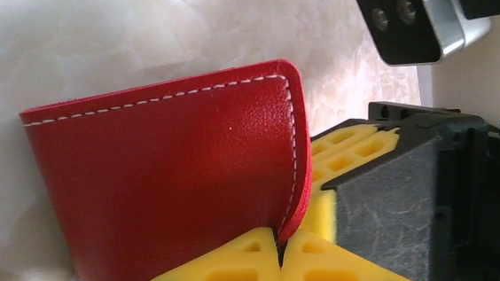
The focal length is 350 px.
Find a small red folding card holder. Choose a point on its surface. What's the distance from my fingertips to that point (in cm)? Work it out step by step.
Where the fingertips would meet: pixel (280, 249), depth ≈ 9.4 cm
Small red folding card holder: pixel (162, 171), depth ≈ 8.4 cm
Ahead = object depth - fingertip depth = 8.4 - 9.4 = -1.0 cm
Right of the fingertips ≈ -2.9 cm
Down from the fingertips ≈ -2.2 cm
Straight-line distance = sqrt(ahead^2 + right^2 + down^2) = sqrt((-1.0)^2 + (-2.9)^2 + (-2.2)^2) = 3.8 cm
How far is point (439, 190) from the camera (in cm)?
11.3
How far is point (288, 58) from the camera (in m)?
0.209
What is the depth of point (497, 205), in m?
0.108
